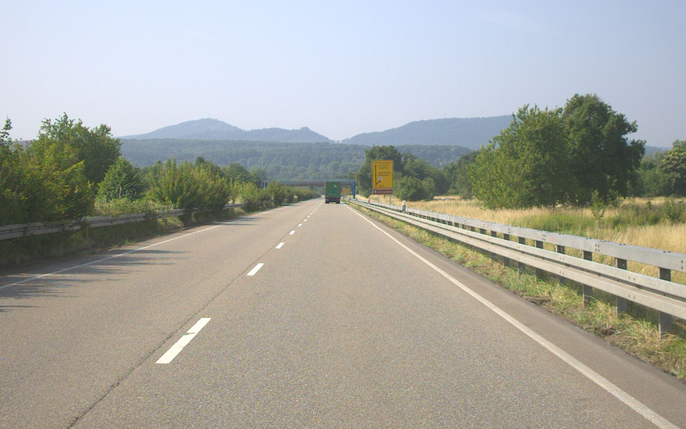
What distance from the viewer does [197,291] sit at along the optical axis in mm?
18964

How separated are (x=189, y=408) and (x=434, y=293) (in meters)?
10.6

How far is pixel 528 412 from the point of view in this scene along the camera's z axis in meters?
8.89

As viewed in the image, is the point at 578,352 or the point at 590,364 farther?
the point at 578,352

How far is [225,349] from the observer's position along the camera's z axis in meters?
12.1

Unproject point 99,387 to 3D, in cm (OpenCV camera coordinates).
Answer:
(-189, 133, 972)

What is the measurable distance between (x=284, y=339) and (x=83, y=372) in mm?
3065

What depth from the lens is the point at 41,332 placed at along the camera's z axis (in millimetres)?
13348

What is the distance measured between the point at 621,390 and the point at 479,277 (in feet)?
42.9

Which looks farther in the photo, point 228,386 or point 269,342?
point 269,342

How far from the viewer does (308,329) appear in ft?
45.9

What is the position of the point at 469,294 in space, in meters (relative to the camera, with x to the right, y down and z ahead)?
(1.94, 1.21, 19.16)

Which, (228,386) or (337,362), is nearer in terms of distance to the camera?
(228,386)

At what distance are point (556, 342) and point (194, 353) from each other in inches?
150

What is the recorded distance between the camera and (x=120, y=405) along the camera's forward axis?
8.87 m

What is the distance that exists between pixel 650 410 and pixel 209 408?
3.16 m

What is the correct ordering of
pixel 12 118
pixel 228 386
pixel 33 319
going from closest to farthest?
pixel 228 386 → pixel 33 319 → pixel 12 118

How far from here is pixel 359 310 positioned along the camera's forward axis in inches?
644

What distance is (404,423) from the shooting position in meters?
8.42

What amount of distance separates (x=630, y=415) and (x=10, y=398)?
447cm

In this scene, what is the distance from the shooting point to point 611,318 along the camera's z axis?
1542cm

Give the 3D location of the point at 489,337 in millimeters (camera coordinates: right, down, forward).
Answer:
(1573, 1308, 13424)

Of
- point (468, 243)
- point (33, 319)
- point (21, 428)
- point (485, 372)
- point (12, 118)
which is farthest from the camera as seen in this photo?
point (468, 243)
